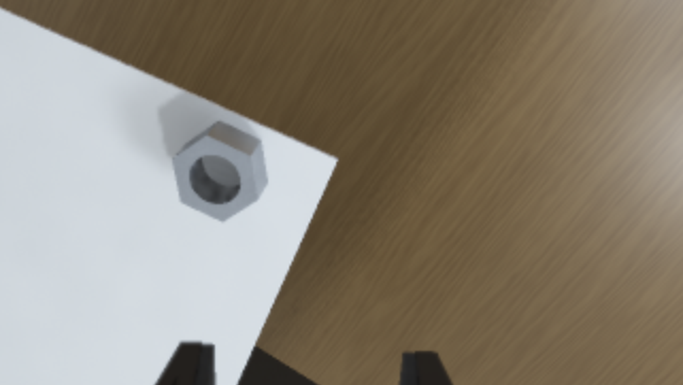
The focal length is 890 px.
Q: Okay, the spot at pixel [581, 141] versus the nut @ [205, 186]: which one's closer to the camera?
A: nut @ [205, 186]
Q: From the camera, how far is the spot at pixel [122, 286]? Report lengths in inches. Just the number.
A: 9.3
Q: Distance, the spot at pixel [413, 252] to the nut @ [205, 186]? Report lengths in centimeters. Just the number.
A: 89.9
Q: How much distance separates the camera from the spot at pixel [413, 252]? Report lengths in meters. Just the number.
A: 1.100
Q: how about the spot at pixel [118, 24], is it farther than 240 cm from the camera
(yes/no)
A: no
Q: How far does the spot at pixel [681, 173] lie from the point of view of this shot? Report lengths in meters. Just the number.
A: 1.001
